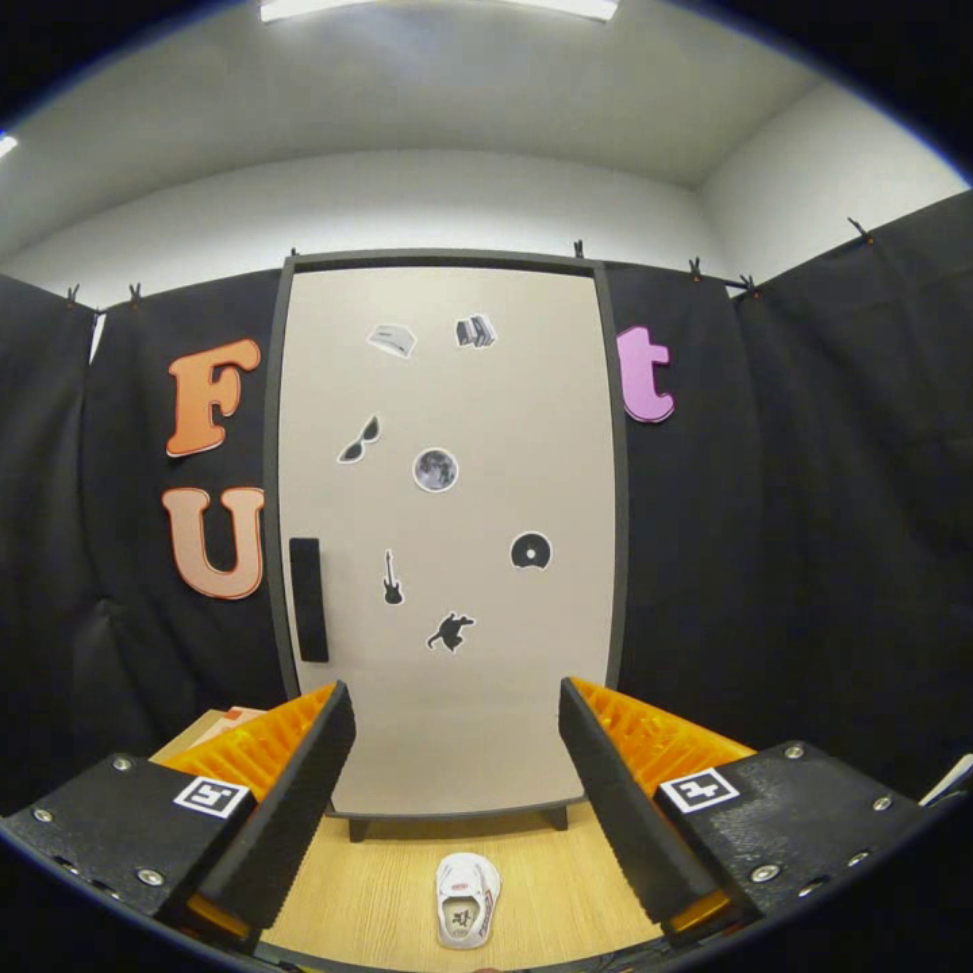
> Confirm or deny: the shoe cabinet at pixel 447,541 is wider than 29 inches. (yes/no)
No.
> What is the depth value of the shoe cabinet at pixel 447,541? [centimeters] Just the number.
41.7
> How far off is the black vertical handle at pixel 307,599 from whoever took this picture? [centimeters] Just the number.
39.3
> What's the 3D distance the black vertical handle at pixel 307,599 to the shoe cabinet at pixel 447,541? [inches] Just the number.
5.8
